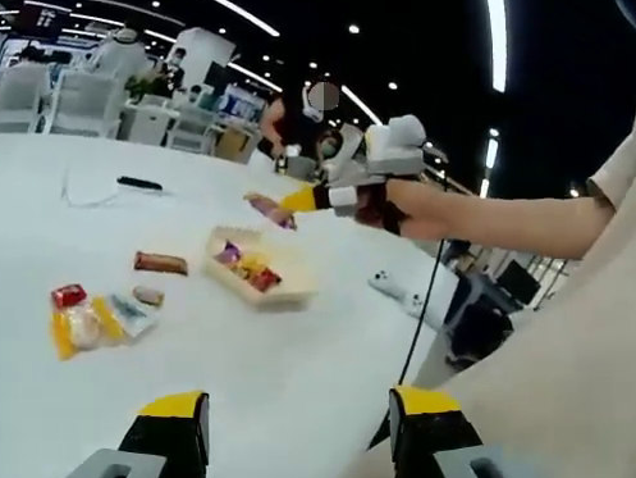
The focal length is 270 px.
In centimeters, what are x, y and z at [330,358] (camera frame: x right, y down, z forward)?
(2.1, 16.9, 36.2)

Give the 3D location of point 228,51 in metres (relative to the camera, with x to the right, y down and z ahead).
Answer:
(-1.781, -4.078, 4.590)

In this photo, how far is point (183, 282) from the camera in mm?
346

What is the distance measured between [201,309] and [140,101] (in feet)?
10.352

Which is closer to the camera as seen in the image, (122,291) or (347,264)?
(122,291)

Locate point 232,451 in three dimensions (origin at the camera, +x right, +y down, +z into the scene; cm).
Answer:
(-7.1, 18.3, 17.3)

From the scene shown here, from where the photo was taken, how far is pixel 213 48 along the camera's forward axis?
434.8 cm

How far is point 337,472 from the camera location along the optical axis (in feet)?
0.643

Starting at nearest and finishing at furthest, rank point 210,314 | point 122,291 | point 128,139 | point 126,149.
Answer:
point 122,291, point 210,314, point 126,149, point 128,139

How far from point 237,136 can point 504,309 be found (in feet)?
15.126

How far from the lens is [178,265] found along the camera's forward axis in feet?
1.176

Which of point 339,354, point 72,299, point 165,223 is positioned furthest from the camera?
point 165,223

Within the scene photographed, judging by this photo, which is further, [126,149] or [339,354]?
[126,149]

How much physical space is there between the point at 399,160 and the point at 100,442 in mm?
414

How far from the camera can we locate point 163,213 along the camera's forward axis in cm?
49.1

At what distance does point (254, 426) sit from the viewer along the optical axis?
209 mm

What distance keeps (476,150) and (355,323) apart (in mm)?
5263

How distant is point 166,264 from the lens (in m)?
0.345

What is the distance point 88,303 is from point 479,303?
3056 mm

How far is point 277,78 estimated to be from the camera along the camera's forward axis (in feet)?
16.395

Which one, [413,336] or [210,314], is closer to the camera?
[210,314]

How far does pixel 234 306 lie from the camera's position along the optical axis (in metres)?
0.360

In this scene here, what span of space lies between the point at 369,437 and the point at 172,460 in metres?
0.288
